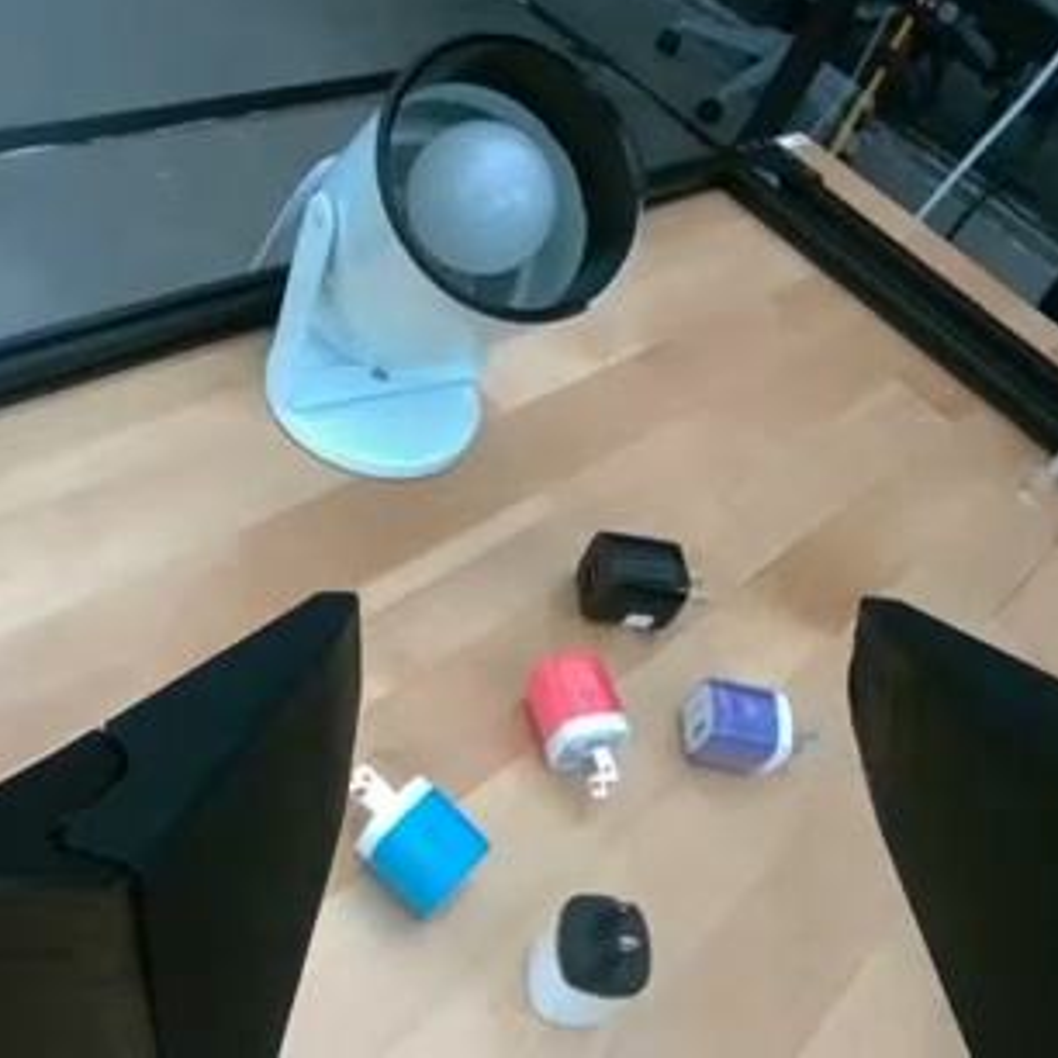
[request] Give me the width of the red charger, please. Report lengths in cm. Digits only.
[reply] 3.3
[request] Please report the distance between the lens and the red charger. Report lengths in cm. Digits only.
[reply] 42.6
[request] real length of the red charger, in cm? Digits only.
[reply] 5.8
